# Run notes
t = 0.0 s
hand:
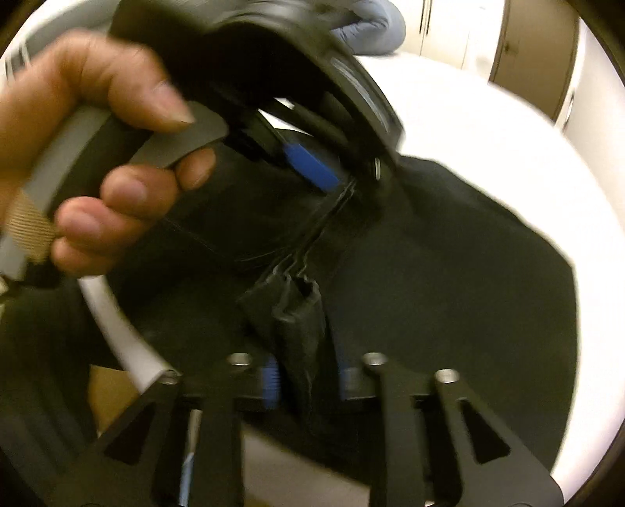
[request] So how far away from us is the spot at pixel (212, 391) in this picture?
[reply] about 61 mm
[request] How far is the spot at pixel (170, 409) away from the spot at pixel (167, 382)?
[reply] about 13 mm
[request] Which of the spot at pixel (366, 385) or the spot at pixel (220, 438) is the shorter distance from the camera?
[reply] the spot at pixel (220, 438)
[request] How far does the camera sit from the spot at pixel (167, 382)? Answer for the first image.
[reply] about 61 mm
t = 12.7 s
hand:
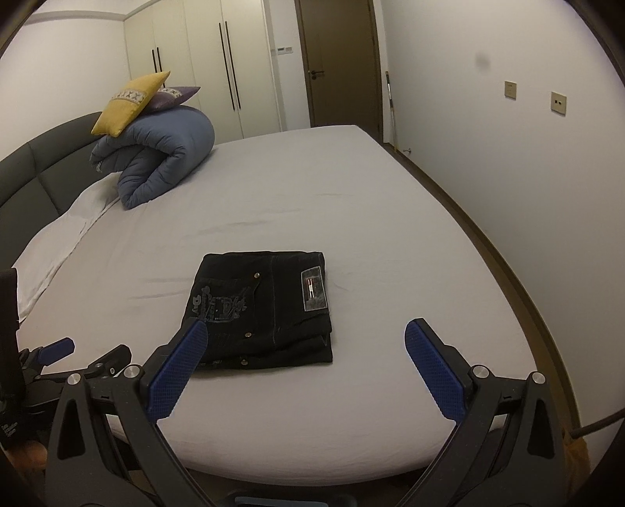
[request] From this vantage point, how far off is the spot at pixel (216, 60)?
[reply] about 2034 mm
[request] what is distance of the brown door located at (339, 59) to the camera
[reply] about 2305 mm
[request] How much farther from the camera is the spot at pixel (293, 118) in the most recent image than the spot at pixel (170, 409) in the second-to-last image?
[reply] 2838 mm
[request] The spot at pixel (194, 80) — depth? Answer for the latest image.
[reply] about 2150 mm
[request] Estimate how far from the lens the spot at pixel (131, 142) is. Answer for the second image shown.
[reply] about 907 mm
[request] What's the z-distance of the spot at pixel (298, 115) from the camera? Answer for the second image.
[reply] about 2880 mm
